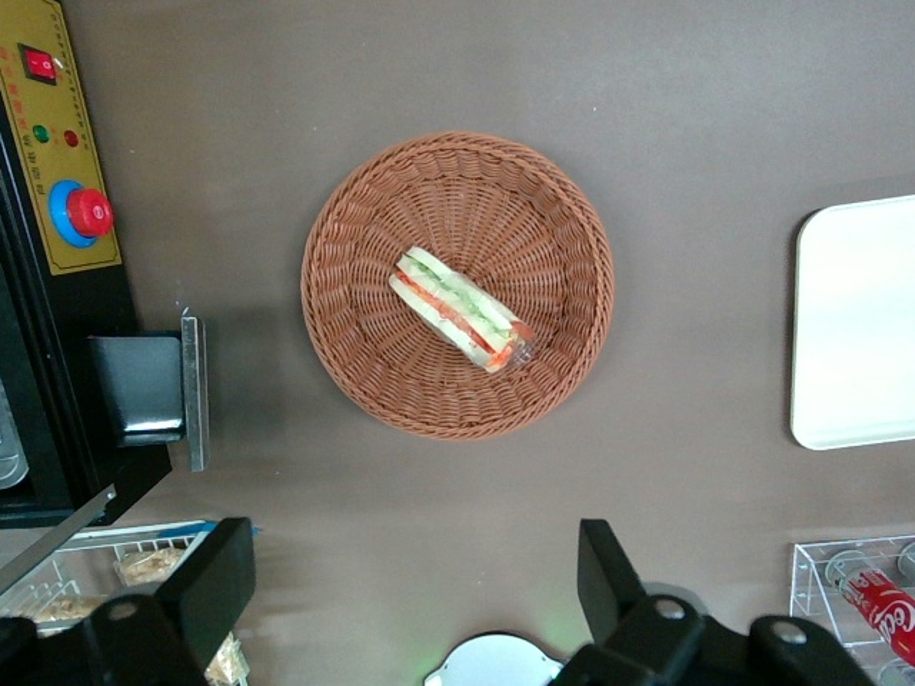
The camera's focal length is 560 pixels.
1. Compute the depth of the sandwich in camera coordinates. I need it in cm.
Approx. 48.1 cm.
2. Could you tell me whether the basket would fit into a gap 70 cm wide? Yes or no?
Yes.
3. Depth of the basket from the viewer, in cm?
Approx. 56.8 cm.
